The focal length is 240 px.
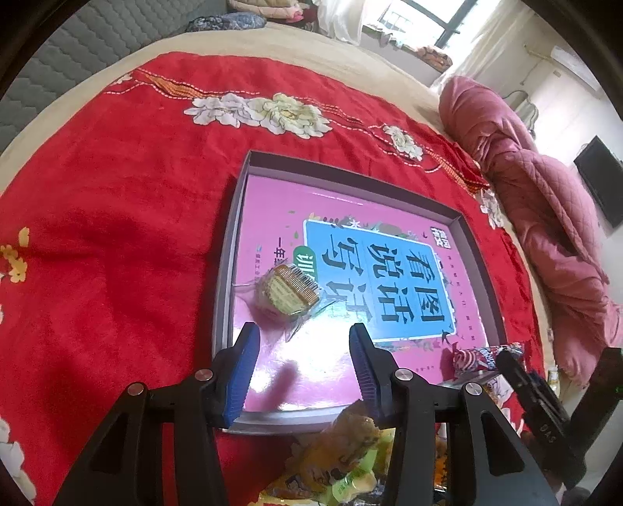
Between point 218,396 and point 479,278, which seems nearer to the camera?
point 218,396

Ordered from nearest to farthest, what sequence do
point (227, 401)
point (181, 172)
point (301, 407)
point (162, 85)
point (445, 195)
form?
point (227, 401), point (301, 407), point (181, 172), point (162, 85), point (445, 195)

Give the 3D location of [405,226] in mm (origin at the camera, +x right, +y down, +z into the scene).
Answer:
(118, -48, 269)

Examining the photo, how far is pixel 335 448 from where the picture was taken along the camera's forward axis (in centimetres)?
8.8

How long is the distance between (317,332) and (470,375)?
0.163 m

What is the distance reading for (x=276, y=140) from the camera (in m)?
0.263

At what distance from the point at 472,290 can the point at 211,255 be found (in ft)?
0.987

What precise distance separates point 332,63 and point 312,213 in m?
0.699

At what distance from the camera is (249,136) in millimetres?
252

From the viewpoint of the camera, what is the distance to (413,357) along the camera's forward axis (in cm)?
18.6

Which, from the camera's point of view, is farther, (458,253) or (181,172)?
(458,253)

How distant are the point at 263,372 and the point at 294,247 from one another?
0.104m

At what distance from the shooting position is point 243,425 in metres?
0.106

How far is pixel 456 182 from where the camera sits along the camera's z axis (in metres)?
0.396

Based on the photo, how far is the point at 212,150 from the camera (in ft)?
0.714

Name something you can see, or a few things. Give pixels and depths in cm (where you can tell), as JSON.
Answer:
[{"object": "clear wrapper", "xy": [286, 290]}, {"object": "shallow grey tray", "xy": [229, 249], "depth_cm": 15.6}]

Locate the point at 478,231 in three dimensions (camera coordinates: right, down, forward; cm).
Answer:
(30.0, -6.2, 33.9)

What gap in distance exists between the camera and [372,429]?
0.288 feet
